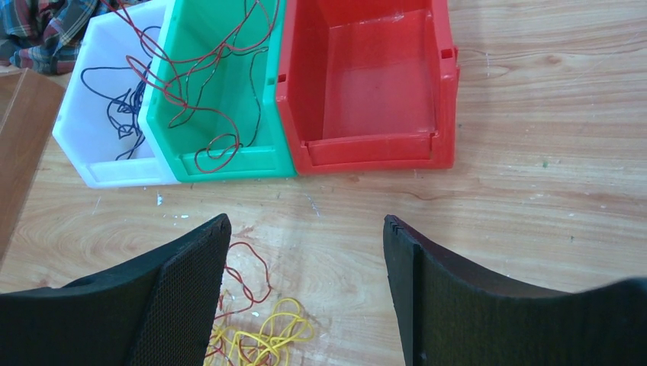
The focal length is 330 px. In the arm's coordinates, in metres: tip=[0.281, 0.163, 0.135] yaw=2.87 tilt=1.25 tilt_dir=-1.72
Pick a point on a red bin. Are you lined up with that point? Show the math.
Red bin: at (367, 88)
Spot straight below the gripper: (365, 258)
Error right in the picture ≈ 0.010 m
Error up in the picture ≈ 0.153 m
Picture right, in the arm's axes = (cos(yaw), sin(yaw)) = (cos(2.87), sin(2.87)) = (-0.963, 0.268)
Picture up, in the arm's axes = (-sin(yaw), cos(yaw)) = (-0.268, -0.963)
Move = error right * picture right + error up * picture up = 0.010 * (-0.963, 0.268) + 0.153 * (-0.268, -0.963) = (-0.051, -0.145) m
Target = tip + move = (0.281, 0.163) + (-0.051, -0.145) = (0.230, 0.018) m
Length of the move = sqrt((-0.051)^2 + (-0.145)^2) = 0.154 m
Lined up (within 0.02 m)? 0.154 >= 0.02, so no
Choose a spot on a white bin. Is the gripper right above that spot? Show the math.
White bin: at (84, 133)
Spot straight below the gripper: (365, 258)
Error right in the picture ≈ -0.273 m
Error up in the picture ≈ 0.127 m
Picture right, in the arm's axes = (cos(yaw), sin(yaw)) = (cos(2.87), sin(2.87)) = (-0.963, 0.268)
Picture up, in the arm's axes = (-sin(yaw), cos(yaw)) = (-0.268, -0.963)
Move = error right * picture right + error up * picture up = -0.273 * (-0.963, 0.268) + 0.127 * (-0.268, -0.963) = (0.229, -0.195) m
Target = tip + move = (0.281, 0.163) + (0.229, -0.195) = (0.510, -0.032) m
Length of the move = sqrt(0.229^2 + (-0.195)^2) = 0.301 m
Lined up (within 0.02 m)? 0.301 >= 0.02, so no
